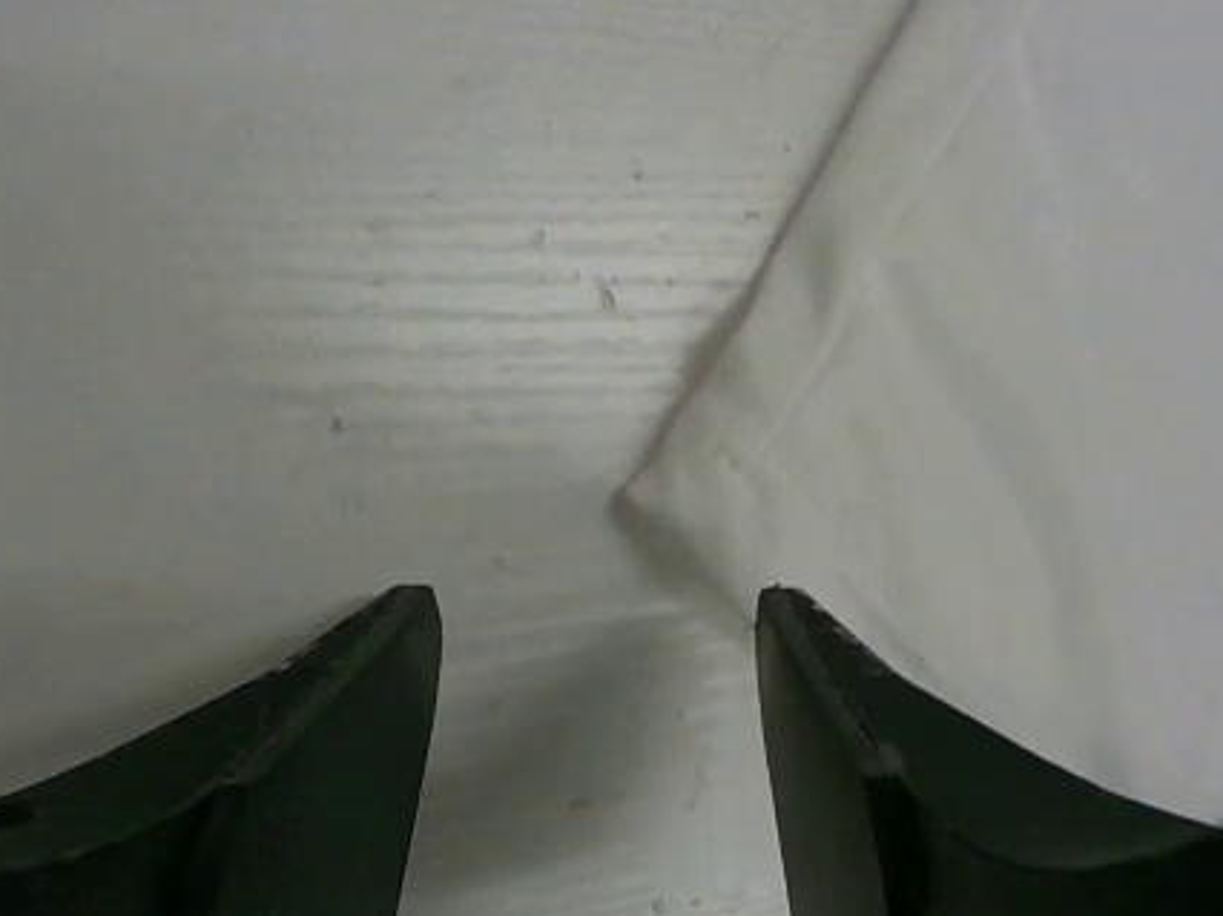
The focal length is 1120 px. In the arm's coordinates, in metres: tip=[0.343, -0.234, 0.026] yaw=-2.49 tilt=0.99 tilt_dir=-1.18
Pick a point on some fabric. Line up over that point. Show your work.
Fabric: at (1138, 389)
Where the gripper would land: (561, 610)
Error right in the image ≈ 0.107 m
Error up in the image ≈ 0.037 m
Image right, in the arm's axes = (cos(yaw), sin(yaw)) = (cos(-2.49), sin(-2.49)) = (-0.795, -0.606)
Image up, in the arm's axes = (-sin(yaw), cos(yaw)) = (0.606, -0.795)
Move = error right × image right + error up × image up = 0.107 × (-0.795, -0.606) + 0.037 × (0.606, -0.795) = (-0.063, -0.094) m
Target = tip + move = (0.343, -0.234) + (-0.063, -0.094) = (0.280, -0.328) m
Length of the move = √((-0.063)² + (-0.094)²) = 0.113 m
Lined up before moving (within 0.02 m)? 0.113 ≥ 0.02, so no
